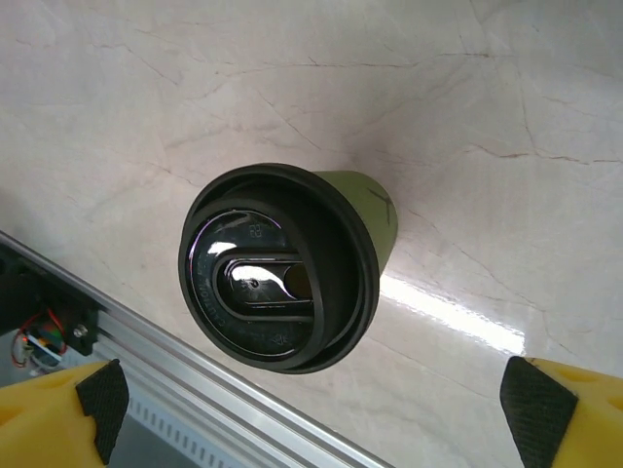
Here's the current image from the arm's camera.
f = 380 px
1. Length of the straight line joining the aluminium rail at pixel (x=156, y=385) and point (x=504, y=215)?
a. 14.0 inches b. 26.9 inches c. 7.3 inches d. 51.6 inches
a
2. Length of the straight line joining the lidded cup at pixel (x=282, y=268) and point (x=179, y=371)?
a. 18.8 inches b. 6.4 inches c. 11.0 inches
c
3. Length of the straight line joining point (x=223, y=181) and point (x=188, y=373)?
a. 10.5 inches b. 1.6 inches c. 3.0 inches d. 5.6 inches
a
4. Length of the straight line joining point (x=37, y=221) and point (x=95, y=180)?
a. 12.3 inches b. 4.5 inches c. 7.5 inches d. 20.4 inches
b
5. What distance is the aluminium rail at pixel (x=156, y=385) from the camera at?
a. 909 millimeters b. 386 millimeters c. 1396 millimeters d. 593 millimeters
b
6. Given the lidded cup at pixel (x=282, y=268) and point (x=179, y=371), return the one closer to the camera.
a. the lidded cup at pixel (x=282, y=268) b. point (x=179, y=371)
a
